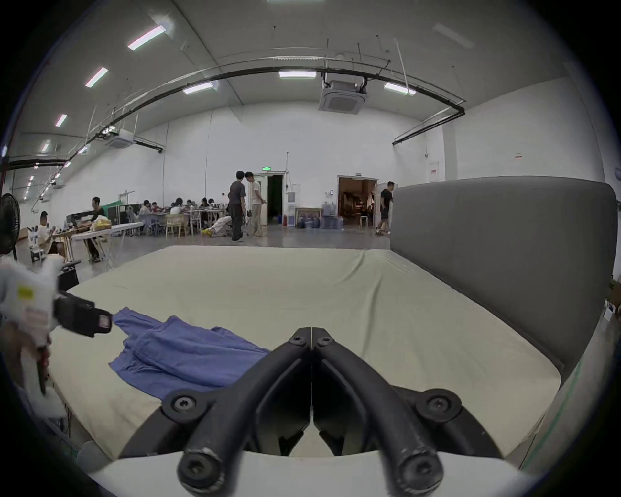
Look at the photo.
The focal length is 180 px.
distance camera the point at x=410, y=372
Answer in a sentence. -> The point at x=410, y=372 sits 29.7 centimetres from the camera.
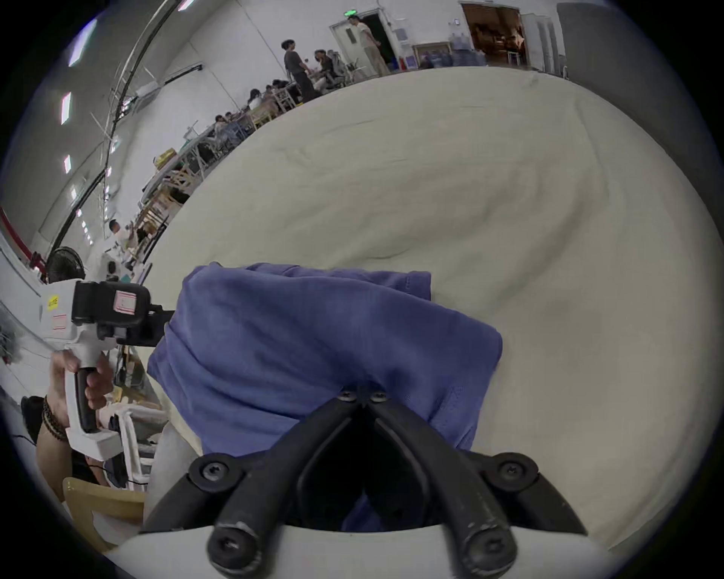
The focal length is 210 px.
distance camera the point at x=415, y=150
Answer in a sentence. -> The point at x=415, y=150 sits 23.0 centimetres from the camera.
